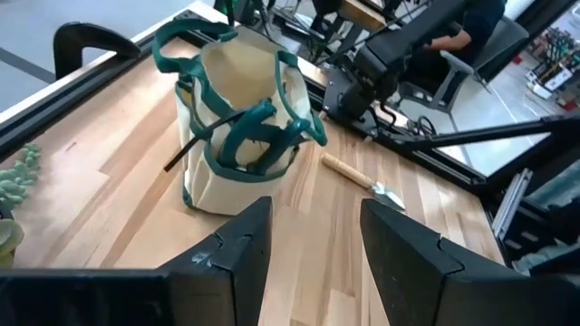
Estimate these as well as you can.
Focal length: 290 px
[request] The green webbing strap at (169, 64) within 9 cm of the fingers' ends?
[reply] No
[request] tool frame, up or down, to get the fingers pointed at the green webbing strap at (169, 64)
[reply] up
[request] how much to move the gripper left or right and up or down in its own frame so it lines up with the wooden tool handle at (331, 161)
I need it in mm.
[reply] right: 53 / down: 105
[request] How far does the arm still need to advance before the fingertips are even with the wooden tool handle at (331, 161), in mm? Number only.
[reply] 363
